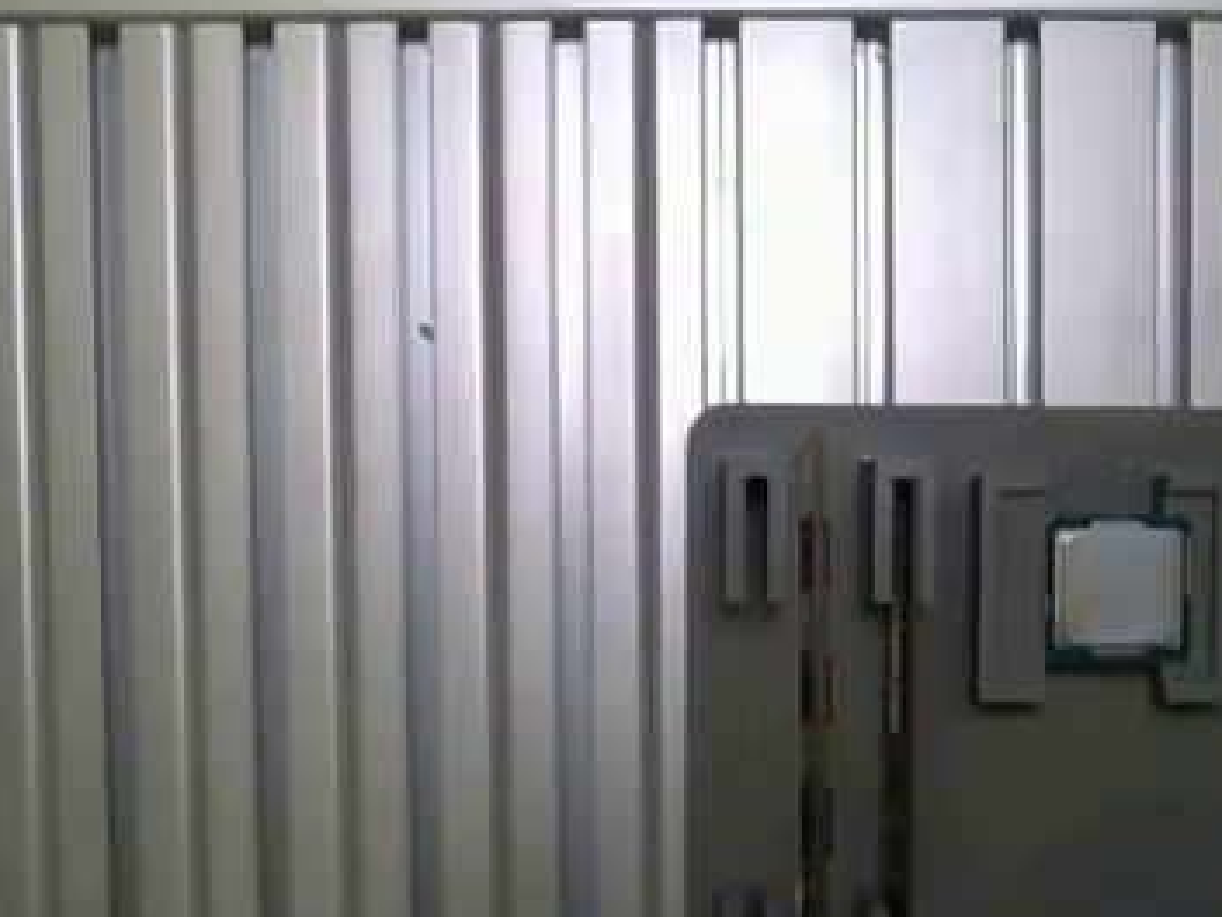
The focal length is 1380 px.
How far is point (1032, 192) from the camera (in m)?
0.351
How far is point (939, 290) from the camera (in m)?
0.352
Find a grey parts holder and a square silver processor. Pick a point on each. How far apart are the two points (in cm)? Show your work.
Grey parts holder: pixel (1095, 828), depth ≈ 35.0 cm
Square silver processor: pixel (1116, 567), depth ≈ 33.6 cm
Gap in the image plane ≈ 6.6 cm
Depth gap = 35.0 - 33.6 = 1.4 cm
Total distance = √(gap in the image plane² + depth gap²) = √(6.6² + 1.4²) = 6.7 cm
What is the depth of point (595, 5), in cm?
34.6
